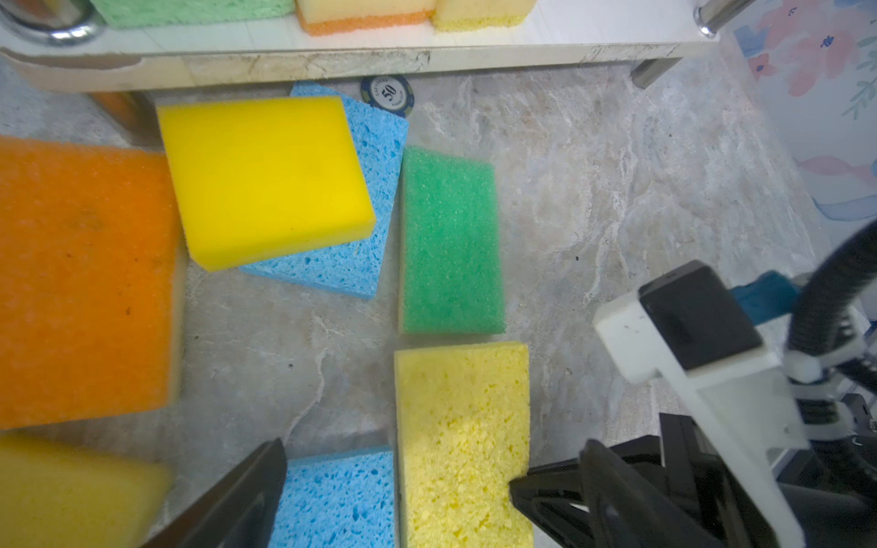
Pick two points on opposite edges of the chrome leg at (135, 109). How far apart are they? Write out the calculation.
True size ≈ 2.1 cm
Endpoints: (116, 126), (148, 98)
Apparent size = √((148 − 116)² + (126 − 98)²) = 43 px
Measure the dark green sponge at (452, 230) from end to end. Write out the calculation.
True size ≈ 11.3 cm
Endpoints: (452, 156), (452, 333)
Apparent size = 333 − 156 = 177 px
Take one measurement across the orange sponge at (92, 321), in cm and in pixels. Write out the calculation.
True size ≈ 11.4 cm
Endpoints: (92, 146), (92, 417)
Apparent size = 417 − 146 = 271 px
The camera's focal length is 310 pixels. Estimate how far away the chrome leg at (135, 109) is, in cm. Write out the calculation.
Distance = focal length × true size / apparent size = 310 × 2.1 / 43 = 15.1 cm
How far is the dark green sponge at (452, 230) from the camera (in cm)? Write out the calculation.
Distance = focal length × true size / apparent size = 310 × 11.3 / 177 = 19.8 cm
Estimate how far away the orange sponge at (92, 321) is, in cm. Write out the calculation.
Distance = focal length × true size / apparent size = 310 × 11.4 / 271 = 13.0 cm
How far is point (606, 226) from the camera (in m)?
0.284
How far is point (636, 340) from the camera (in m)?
0.119
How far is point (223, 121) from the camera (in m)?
0.147
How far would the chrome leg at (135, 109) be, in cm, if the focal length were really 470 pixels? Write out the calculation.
Distance = focal length × true size / apparent size = 470 × 2.1 / 43 = 23.0 cm
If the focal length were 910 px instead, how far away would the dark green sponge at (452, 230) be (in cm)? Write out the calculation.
Distance = focal length × true size / apparent size = 910 × 11.3 / 177 = 58.1 cm
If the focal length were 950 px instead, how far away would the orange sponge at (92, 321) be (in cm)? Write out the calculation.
Distance = focal length × true size / apparent size = 950 × 11.4 / 271 = 40.0 cm
